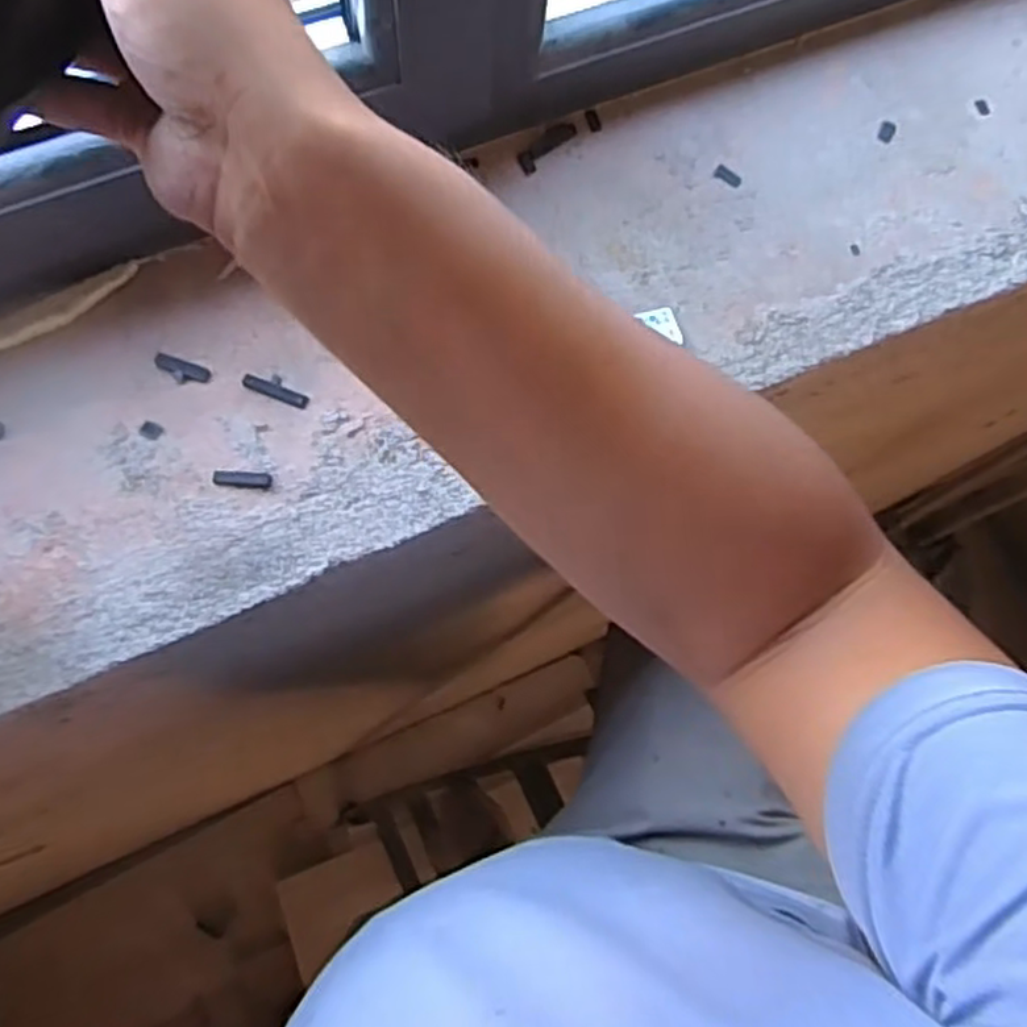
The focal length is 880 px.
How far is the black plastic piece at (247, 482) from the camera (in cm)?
50.6
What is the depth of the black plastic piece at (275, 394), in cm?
53.2
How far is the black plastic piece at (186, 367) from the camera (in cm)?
53.2
